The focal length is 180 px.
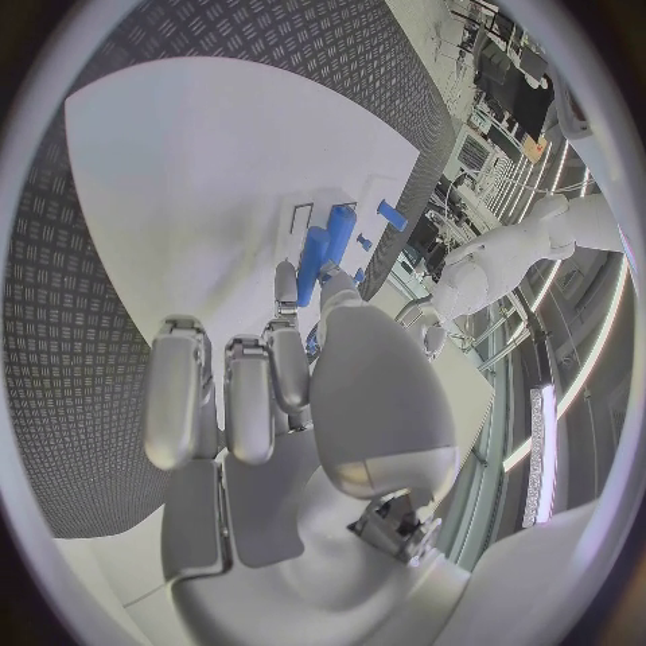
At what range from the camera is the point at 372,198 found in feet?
0.693

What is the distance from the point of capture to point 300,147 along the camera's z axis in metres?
0.101

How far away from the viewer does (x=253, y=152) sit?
0.269ft

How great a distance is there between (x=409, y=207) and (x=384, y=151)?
0.886 ft

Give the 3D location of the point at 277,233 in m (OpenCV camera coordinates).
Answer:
(-0.031, -0.057, 0.137)

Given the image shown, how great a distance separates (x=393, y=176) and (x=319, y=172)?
0.527ft

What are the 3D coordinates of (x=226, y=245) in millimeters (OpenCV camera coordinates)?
(-60, -41, 108)

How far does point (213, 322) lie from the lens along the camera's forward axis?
0.138 meters

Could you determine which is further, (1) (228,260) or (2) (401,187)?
(2) (401,187)

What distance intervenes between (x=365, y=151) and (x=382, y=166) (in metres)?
0.052

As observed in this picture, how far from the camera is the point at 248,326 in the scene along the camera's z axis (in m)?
0.182

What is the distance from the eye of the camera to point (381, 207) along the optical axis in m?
0.230

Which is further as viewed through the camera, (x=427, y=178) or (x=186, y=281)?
(x=427, y=178)

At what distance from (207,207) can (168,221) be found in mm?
22

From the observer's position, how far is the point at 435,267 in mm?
1525

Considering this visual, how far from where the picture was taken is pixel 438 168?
37.6 cm

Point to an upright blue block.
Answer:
[323,257]

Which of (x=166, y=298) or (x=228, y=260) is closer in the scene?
(x=166, y=298)
